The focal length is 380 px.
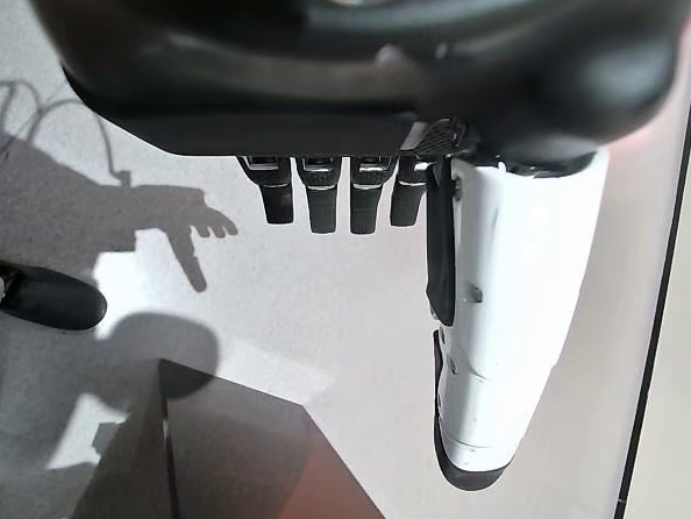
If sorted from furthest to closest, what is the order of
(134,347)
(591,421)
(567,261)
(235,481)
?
(591,421) > (134,347) > (235,481) > (567,261)

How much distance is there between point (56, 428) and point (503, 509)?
3.683 ft

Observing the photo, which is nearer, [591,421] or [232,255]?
[232,255]

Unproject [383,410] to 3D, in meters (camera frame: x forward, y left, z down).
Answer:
(0.840, -0.080, 0.334)

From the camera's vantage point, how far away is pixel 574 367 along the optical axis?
1.279m

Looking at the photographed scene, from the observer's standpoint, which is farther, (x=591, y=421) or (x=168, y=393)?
(x=591, y=421)

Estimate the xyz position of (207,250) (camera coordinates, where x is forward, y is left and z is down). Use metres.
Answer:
(0.629, 0.231, -0.013)

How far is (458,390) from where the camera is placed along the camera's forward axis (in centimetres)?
9.9

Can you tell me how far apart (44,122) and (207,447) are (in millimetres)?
477

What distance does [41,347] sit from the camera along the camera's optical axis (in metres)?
0.522

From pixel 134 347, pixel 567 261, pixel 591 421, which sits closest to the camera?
pixel 567 261

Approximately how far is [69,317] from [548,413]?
128.4cm

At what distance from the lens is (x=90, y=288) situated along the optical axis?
54.0 cm

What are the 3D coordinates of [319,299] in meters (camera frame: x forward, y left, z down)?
(0.741, 0.055, 0.080)

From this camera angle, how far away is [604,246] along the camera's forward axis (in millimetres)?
1388

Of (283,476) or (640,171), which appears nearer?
(283,476)

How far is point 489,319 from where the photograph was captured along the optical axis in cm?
8.3

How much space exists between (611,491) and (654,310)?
0.785m

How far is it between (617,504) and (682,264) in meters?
1.056

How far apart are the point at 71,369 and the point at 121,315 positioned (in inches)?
3.72

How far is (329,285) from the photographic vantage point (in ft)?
2.469

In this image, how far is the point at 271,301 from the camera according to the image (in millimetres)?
691

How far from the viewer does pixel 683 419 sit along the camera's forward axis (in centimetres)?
148.9
